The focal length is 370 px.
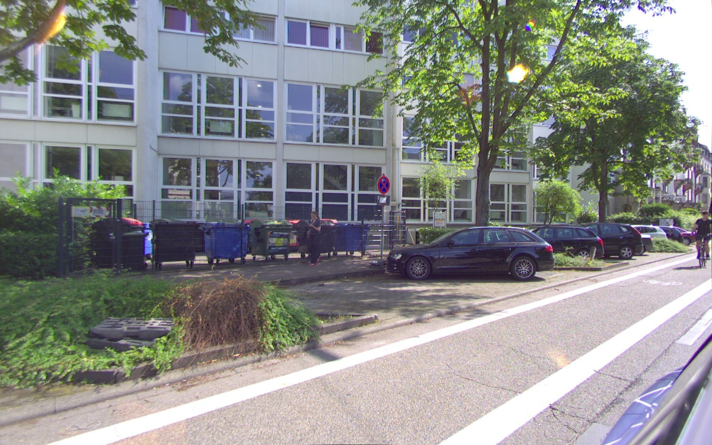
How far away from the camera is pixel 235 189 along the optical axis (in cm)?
1713

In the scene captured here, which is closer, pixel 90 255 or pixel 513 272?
pixel 513 272

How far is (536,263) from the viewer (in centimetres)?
975

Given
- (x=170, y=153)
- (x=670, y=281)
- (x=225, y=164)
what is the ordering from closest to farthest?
(x=670, y=281), (x=170, y=153), (x=225, y=164)

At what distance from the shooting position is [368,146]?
18421 mm

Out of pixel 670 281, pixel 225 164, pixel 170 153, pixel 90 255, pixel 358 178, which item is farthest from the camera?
pixel 358 178

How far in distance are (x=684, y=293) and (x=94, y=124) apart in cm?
1900

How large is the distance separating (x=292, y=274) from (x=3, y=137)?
12535mm

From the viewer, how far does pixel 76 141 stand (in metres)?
14.2

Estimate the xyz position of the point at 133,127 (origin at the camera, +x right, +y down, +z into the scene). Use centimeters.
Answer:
(-861, -344, 1457)

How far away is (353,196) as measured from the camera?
18459mm

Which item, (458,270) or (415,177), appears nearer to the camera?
(458,270)

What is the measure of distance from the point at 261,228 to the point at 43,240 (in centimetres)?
566

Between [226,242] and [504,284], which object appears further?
[226,242]

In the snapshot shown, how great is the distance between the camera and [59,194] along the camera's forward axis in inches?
374

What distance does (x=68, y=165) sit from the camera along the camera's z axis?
743 inches

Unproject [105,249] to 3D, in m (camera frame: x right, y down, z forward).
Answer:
(-7.26, 0.88, 10.87)

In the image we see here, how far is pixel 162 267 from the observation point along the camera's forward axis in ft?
35.7

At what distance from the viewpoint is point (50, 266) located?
28.5ft

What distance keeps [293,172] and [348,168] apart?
5.04m

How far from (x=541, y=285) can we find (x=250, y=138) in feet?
44.5

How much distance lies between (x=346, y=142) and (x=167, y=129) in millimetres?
9003

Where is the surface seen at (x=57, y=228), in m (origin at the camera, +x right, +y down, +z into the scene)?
(-7.23, 0.24, 9.07)
